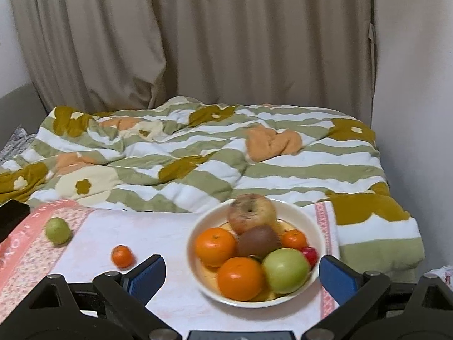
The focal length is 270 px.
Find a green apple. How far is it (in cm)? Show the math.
Location: (287, 268)
Endpoints: (280, 248), (294, 291)
Span in pixels = √((294 − 280)² + (291 − 248)²) = 45 px
Real span ≈ 5.4 cm
Depth = focal length × real span / span in pixels = 270 × 5.4 / 45 = 32.4 cm
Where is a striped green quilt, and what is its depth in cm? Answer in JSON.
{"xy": [178, 156], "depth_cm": 99.6}
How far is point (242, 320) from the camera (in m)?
0.313
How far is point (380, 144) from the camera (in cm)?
117.5
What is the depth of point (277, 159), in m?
0.942
